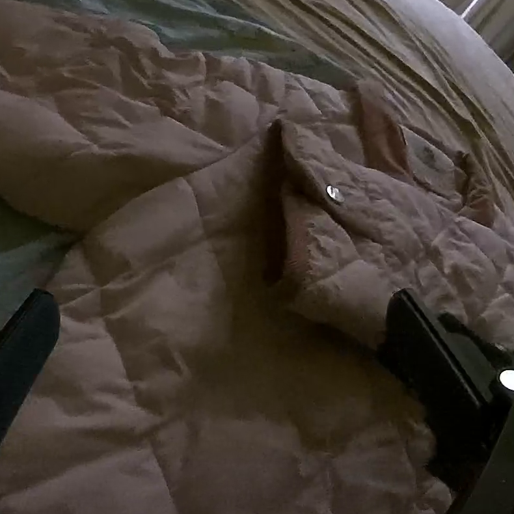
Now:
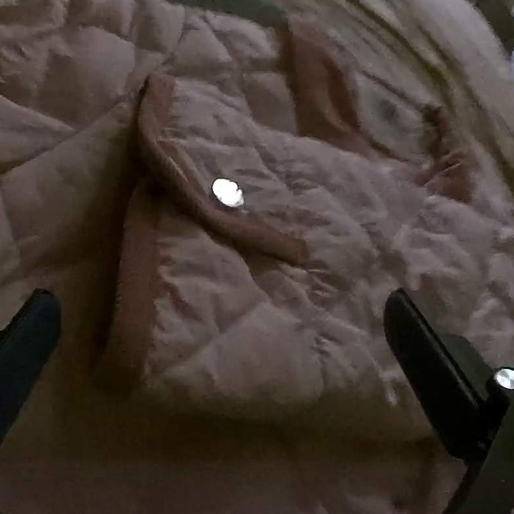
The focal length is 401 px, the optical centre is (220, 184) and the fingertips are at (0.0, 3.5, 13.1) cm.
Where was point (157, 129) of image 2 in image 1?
[293, 152]
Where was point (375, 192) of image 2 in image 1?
[420, 208]
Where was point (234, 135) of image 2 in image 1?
[333, 162]
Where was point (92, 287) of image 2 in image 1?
[250, 249]
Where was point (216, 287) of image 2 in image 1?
[337, 243]
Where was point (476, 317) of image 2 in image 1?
[493, 303]
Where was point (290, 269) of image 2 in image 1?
[372, 243]
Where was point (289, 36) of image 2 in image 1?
[358, 97]
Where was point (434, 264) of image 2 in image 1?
[462, 260]
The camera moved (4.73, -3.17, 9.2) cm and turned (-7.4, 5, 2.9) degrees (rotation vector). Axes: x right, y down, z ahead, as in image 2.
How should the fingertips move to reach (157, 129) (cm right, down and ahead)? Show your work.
Match in image 1: (293, 152)
Lens distortion: small
With the camera's turn undone = (293, 152) rotated by (7.4, -5, -2.9) degrees = (255, 97)
Parallax in x = 255 - 157 = 98 px
Pixels from centre = 255 - 220 = 35 px
Depth = (focal length · move right - pixels from centre · move ahead) / parallax = (401 · 4.73 - 35 · 9.2) / 98 = (1896.73 - 322) / 98 = 1574.73 / 98 = 16.1 cm
Right of the camera = (x - centre x) · depth / focal length = (157 - 220) · 16.1 / 401 = -2.5 cm
Down from the camera = (y - centre y) · depth / focal length = (129 - 184) · 16.1 / 401 = -2.2 cm
Offset = (right, down, depth) - fingertips = (-2.5, -2.2, 16.1) - (0.0, 3.5, 13.1) = (-2.5, -5.7, 3.0) cm
If I closed now, would that point be between the fingertips? no
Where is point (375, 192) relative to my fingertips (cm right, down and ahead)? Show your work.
Match in image 1: (420, 208)
Lens distortion: large, but it has little effect on this depth
With the camera's turn undone = (420, 208) rotated by (7.4, -5, -2.9) degrees = (378, 147)
Parallax in y = 147 - 192 = -45 px
Pixels from centre = 147 - 184 = -37 px
Depth = (focal length · move down - pixels from centre · move ahead) / parallax = (401 · (-3.17) - (-37) · 9.2) / (-45) = (-1271.17 - (-340.4)) / (-45) = -930.77 / (-45) = 20.7 cm
Right of the camera ≈ 8.4 cm
Down from the camera ≈ 0.4 cm
Offset = (right, down, depth) - fingertips = (8.4, 0.4, 20.7) - (0.0, 3.5, 13.1) = (8.4, -3.1, 7.6) cm
If I closed now, would that point be between the fingertips? no
